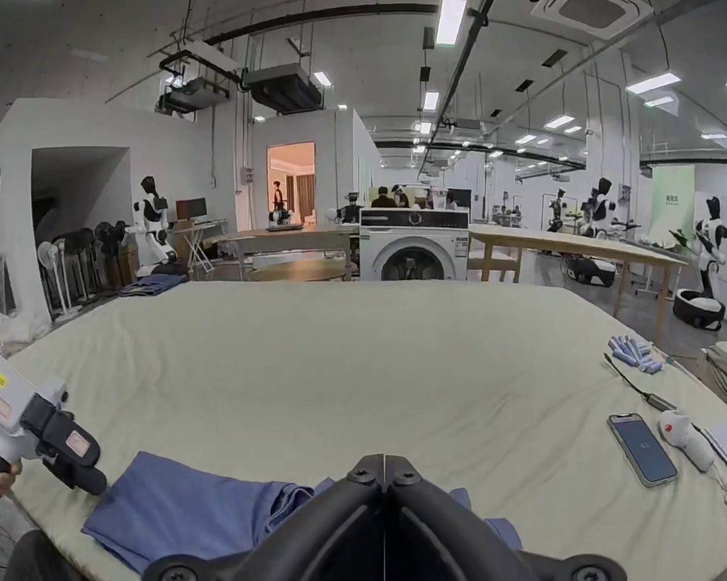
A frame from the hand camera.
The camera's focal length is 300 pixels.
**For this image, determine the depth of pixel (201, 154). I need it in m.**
5.418 m

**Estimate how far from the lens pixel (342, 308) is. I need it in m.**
0.850 m

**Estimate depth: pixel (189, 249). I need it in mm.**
4325 mm

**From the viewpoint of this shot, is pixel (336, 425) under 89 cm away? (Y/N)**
Y

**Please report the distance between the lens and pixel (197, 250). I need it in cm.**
449.0 cm

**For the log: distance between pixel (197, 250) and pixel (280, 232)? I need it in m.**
3.628 m

